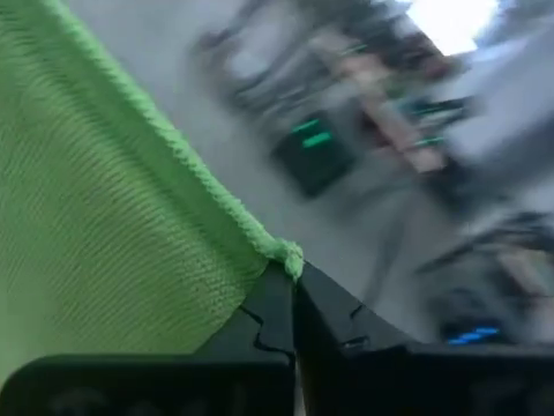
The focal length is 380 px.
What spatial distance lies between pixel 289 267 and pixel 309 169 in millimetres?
2805

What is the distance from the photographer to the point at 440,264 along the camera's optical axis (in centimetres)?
359.1

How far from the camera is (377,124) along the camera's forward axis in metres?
3.141

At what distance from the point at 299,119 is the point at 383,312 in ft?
5.347

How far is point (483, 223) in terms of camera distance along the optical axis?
11.957 feet

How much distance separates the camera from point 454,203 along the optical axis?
3.699 meters

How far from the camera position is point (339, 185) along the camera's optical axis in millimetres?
3210

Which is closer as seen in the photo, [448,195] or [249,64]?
[249,64]

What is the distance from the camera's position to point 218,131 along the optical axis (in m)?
2.643

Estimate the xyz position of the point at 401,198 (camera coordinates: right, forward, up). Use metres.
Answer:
(1.208, 3.751, 0.095)

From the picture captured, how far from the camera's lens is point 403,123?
9.646ft

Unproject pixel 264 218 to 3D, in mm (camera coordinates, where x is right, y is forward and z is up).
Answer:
(-83, 2413, -71)

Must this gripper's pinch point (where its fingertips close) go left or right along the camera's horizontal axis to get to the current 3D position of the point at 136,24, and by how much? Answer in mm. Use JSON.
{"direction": "left", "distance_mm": 1039}

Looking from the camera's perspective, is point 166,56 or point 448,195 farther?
point 448,195

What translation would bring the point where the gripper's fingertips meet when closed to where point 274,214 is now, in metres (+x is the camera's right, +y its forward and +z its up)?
(-0.027, 2.425, -0.025)

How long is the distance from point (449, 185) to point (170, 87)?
106.15 inches

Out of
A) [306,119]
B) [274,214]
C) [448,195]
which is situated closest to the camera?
[274,214]

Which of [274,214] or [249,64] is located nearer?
[274,214]

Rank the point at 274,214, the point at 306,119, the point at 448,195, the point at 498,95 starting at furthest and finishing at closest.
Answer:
the point at 448,195, the point at 498,95, the point at 306,119, the point at 274,214

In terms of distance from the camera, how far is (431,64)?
323.8 centimetres

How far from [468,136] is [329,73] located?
1438 mm

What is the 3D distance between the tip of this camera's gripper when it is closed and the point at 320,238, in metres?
2.713

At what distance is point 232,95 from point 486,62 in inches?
83.43

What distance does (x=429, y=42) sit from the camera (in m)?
3.142

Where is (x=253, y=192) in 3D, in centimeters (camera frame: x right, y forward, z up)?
(-16.3, 249.9, 10.4)

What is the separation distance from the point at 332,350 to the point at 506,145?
3.963 meters

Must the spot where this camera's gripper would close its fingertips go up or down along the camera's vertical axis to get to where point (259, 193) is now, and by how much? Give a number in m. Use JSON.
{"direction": "up", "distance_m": 0.116}
